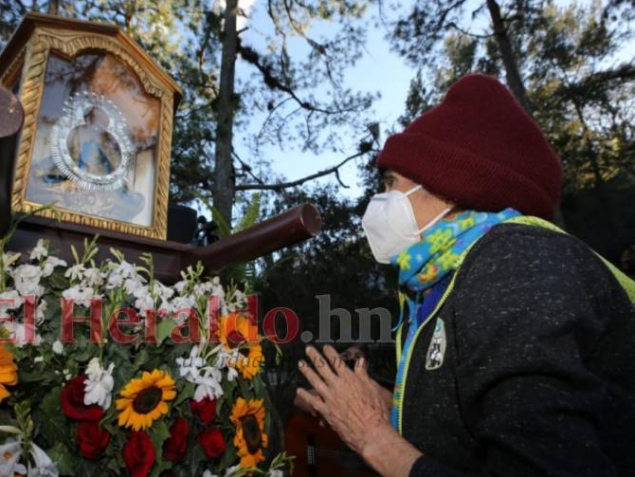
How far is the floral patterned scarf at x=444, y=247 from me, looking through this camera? 79.5cm
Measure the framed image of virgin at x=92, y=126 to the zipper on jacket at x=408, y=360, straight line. 66.4cm
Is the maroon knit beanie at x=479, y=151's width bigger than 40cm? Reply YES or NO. NO
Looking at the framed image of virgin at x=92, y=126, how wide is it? 29.3cm
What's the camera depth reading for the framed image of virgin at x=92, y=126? 104.5cm
